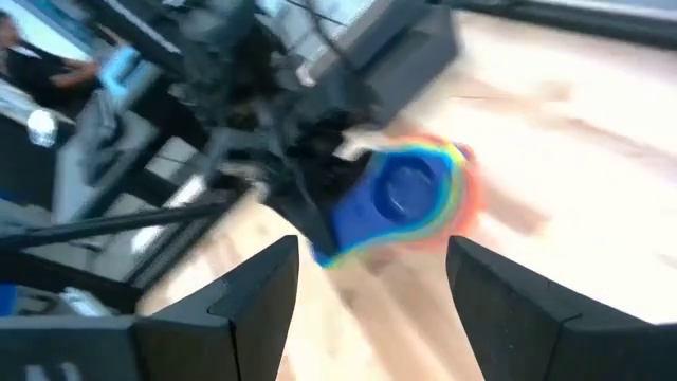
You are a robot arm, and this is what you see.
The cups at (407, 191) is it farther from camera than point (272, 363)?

Yes.

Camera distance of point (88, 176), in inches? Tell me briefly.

Along the camera's viewing axis, point (88, 176) is 31.9 inches out.

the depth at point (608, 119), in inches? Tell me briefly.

The depth at point (608, 119) is 12.7 inches.

